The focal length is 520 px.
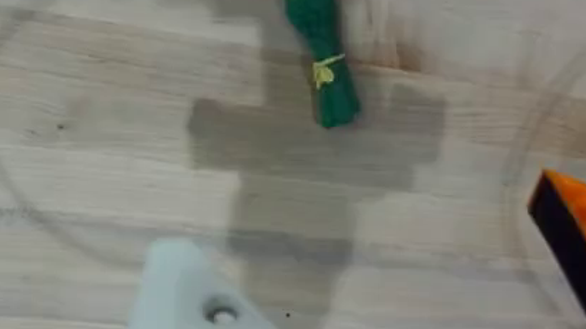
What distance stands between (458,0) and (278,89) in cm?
15.0

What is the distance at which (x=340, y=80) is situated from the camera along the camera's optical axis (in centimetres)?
36.9

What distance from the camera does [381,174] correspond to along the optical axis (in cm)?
40.6

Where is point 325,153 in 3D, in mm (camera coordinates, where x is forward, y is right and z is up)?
(399, 25, 9)

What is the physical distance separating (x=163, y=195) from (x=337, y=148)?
0.14 m

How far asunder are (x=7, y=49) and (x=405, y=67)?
0.28 m

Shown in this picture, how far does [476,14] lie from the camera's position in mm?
400

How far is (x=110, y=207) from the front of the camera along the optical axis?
1.255ft

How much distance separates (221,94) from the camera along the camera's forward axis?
0.38 m

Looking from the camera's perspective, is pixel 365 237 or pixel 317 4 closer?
pixel 317 4

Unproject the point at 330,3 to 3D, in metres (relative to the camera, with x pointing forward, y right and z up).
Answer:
(0.361, 0.025, 0.109)

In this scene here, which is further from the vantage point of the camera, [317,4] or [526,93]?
[526,93]

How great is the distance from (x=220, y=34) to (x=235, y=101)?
0.05 m

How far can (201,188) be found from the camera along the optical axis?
15.35 inches

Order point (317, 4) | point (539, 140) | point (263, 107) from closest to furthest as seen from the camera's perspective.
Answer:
point (317, 4) < point (263, 107) < point (539, 140)

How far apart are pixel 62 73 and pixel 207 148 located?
0.371 ft

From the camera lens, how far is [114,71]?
37.2 centimetres

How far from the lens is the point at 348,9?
388 mm

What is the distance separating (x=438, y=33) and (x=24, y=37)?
29.7cm

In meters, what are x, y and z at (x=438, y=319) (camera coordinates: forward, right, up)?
(0.428, 0.122, -0.130)

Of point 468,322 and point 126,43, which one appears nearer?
point 126,43

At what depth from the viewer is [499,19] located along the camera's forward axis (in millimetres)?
402

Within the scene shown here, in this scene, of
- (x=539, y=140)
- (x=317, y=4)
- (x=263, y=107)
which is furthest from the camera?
(x=539, y=140)
